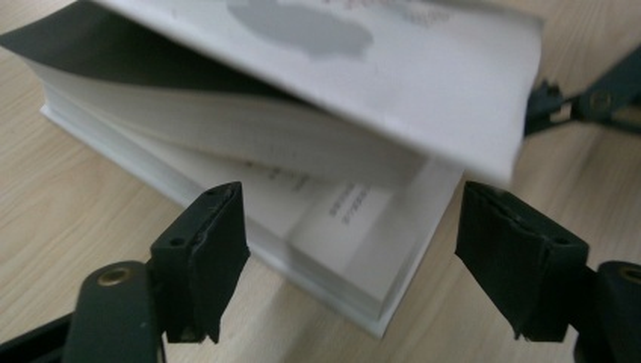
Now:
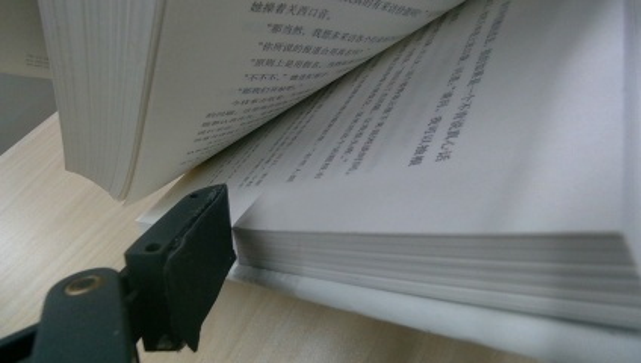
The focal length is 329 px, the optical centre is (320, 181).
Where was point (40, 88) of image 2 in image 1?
out of view
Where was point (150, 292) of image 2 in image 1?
on the gripper
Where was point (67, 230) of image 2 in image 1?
out of view
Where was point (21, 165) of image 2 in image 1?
out of view
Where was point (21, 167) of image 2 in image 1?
out of view
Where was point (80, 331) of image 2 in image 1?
on the gripper
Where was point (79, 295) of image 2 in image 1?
on the gripper
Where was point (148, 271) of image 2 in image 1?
on the gripper
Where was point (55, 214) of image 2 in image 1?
out of view
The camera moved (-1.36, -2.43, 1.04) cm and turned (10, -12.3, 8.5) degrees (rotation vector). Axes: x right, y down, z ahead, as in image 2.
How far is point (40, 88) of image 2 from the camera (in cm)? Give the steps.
In image 1: out of view, so can't triangulate
Depth ~ 115.6 cm
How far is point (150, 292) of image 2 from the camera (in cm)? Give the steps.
In image 1: it moves with the camera, so can't triangulate
Depth ~ 5.8 cm
